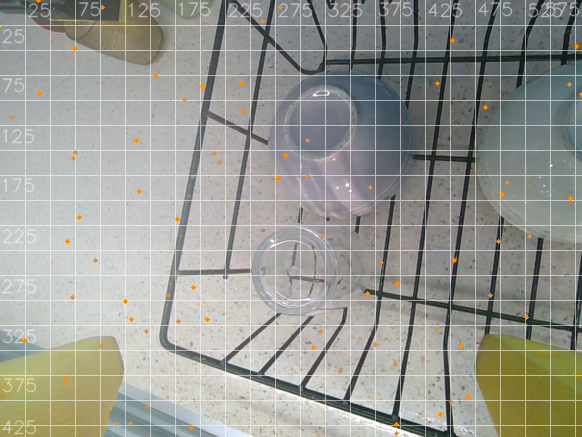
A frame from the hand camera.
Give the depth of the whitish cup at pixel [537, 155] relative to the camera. 7.8 inches.
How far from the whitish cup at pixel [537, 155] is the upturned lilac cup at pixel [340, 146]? 4.4 inches.
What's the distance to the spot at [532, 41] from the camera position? 10.9 inches.
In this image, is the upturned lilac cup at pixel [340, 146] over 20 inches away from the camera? No.
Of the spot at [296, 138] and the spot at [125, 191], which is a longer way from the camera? The spot at [125, 191].
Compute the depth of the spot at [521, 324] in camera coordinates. 10.2 inches.
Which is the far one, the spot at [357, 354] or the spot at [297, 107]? The spot at [357, 354].
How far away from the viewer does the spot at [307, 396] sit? 7.6 inches.
